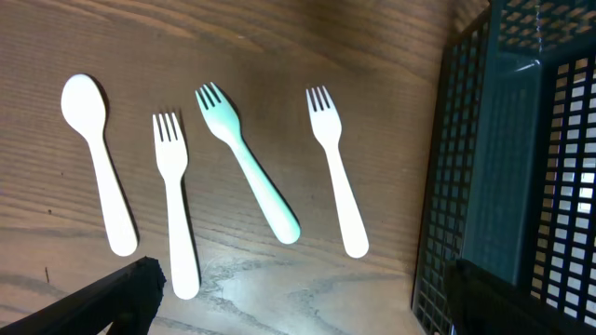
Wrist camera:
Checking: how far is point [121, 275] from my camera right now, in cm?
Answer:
7.8 cm
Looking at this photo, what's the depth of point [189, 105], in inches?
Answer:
10.5 in
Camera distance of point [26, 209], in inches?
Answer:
10.1 in
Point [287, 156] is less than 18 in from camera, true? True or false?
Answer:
true
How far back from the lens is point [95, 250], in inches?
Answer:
10.3 in
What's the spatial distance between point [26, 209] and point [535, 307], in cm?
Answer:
34.3 cm
